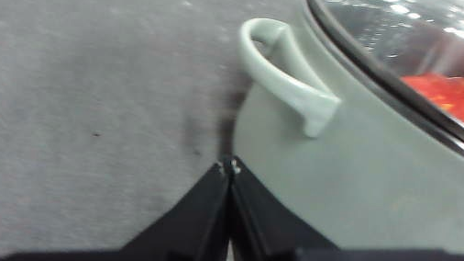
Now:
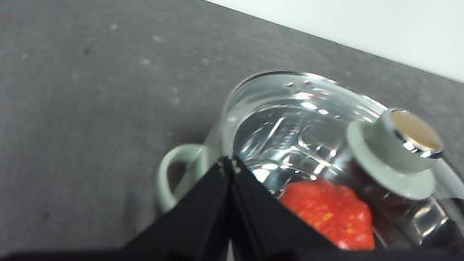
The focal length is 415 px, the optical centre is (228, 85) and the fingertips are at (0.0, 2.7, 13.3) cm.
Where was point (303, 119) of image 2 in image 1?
[389, 24]
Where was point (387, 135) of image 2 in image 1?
out of view
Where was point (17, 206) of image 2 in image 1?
[63, 124]
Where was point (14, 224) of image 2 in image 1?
[59, 142]
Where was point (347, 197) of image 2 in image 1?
out of view
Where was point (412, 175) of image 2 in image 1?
out of view
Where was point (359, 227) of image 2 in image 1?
out of view
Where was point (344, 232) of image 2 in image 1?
out of view
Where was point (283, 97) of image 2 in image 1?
out of view
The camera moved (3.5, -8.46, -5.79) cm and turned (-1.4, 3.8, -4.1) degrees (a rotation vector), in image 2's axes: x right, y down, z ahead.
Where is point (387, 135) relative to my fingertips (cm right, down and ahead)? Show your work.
Same point in image 1: out of view, so can't triangulate
Estimated depth ≈ 27.9 cm
Right of the camera = (x - centre x) × depth / focal length = (387 - 228) × 27.9 / 415 = 10.7 cm
Down from the camera = (y - centre y) × depth / focal length = (135 - 85) × 27.9 / 415 = 3.4 cm
Offset = (right, down, depth) - fingertips = (10.7, 3.4, 27.9) - (0.0, 2.7, 13.3) = (10.7, 0.7, 14.6) cm
Between the fingers? no
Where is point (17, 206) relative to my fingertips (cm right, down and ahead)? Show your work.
Same point in image 1: (63, 124)
Lens distortion: small
With the camera's turn undone = (63, 124) rotated by (1.4, -3.8, 4.1) degrees = (28, 102)
Disparity in y = 102 - 206 = -104 px
Pixels from centre = 102 - 85 = 17 px
Depth = (focal length × move down - pixels from centre × move ahead) / disparity = (415 × (-8.46) - 17 × (-5.79)) / (-104) = (-3510.9 - (-98.43)) / (-104) = -3412.47 / (-104) = 32.8 cm
Right of the camera ≈ -16.5 cm
Down from the camera ≈ 9.4 cm
Offset = (right, down, depth) - fingertips = (-16.5, 9.4, 32.8) - (0.0, 2.7, 13.3) = (-16.5, 6.7, 19.5) cm
Between the fingers? no
